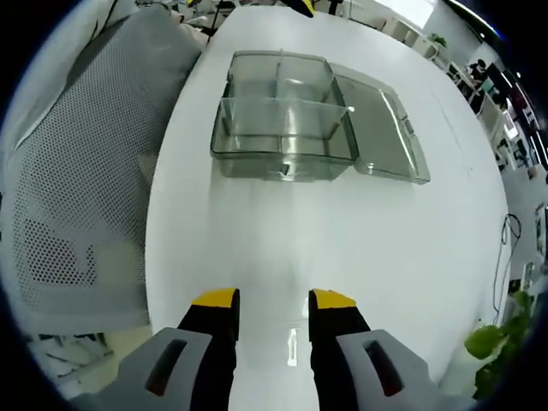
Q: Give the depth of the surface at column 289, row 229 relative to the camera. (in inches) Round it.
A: Approximately 6 inches.
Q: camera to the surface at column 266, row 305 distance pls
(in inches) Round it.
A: Approximately 6 inches.
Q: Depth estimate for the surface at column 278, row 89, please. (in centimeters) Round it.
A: Approximately 20 centimeters.
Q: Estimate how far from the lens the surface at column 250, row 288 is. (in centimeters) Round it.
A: Approximately 14 centimeters.
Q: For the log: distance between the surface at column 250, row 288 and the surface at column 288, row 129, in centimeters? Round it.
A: Approximately 16 centimeters.
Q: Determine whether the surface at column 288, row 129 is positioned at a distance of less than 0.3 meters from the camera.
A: Yes.
